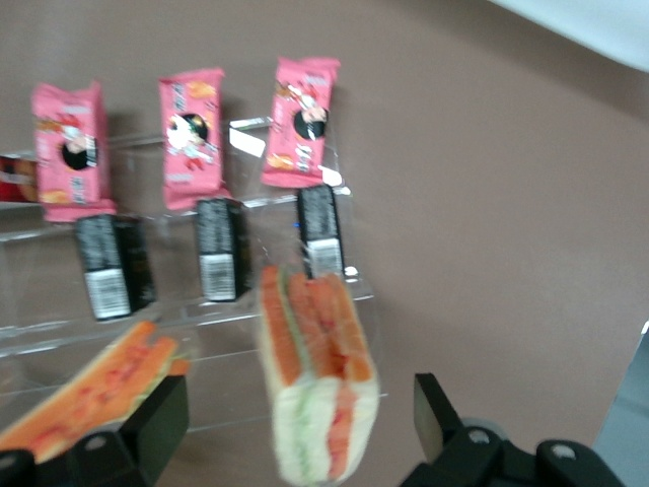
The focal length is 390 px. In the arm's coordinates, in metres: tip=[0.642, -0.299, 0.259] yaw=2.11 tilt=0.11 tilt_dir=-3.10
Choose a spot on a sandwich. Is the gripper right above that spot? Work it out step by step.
Sandwich: pixel (319, 380)
Going straight down, the gripper lands at: (304, 369)
Error right in the picture ≈ 0.006 m
Error up in the picture ≈ -0.005 m
Picture right, in the arm's axes = (cos(yaw), sin(yaw)) = (cos(2.11), sin(2.11)) = (-0.513, 0.858)
Picture up, in the arm's axes = (-sin(yaw), cos(yaw)) = (-0.858, -0.513)
Move = error right × picture right + error up × picture up = 0.006 × (-0.513, 0.858) + (-0.005) × (-0.858, -0.513) = (0.001, 0.008) m
Target = tip + move = (0.642, -0.299) + (0.001, 0.008) = (0.643, -0.291) m
Distance to move = √(0.001² + 0.008²) = 0.008 m
Lined up (within 0.02 m)? 0.008 < 0.02, so yes
